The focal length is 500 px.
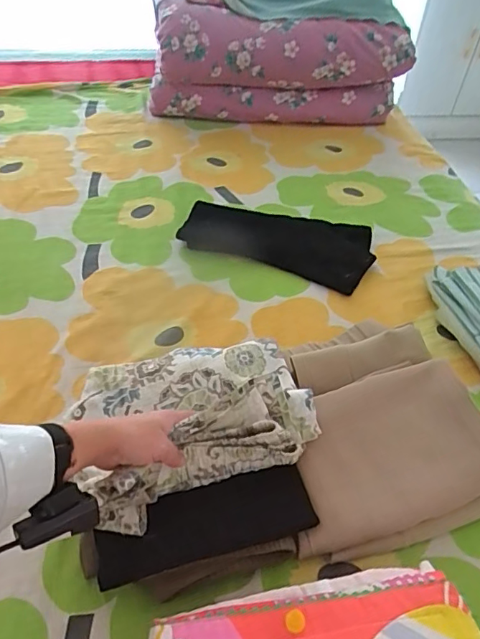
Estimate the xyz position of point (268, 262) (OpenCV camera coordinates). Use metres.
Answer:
(0.055, -0.109, 0.959)

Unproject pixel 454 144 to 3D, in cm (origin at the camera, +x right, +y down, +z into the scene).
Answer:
(103.6, -84.6, 240.5)

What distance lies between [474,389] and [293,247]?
1.317 feet

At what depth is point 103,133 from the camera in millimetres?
1340

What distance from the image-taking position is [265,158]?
1.217 metres

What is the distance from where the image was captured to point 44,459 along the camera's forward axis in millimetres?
447

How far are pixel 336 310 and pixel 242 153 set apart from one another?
56.1 centimetres

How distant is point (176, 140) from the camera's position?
129.4 cm

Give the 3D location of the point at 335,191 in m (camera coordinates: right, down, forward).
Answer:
(0.221, -0.297, 1.158)

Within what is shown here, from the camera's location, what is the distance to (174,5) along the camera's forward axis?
1.231 metres

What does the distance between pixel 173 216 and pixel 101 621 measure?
74.7 centimetres

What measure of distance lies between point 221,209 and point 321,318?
0.339 meters

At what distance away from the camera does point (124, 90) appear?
4.890ft

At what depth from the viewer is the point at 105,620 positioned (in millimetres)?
549

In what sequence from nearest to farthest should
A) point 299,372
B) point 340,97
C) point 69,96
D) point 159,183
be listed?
point 299,372
point 159,183
point 340,97
point 69,96

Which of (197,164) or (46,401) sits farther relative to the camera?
(197,164)

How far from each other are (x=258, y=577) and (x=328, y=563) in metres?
0.082

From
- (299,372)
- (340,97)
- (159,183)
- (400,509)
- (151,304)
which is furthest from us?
(340,97)

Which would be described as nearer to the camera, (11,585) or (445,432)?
(11,585)

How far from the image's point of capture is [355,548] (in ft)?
1.949

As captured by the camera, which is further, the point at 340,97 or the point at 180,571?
the point at 340,97

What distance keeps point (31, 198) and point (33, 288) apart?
325mm

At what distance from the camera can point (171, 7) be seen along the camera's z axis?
1.239 meters
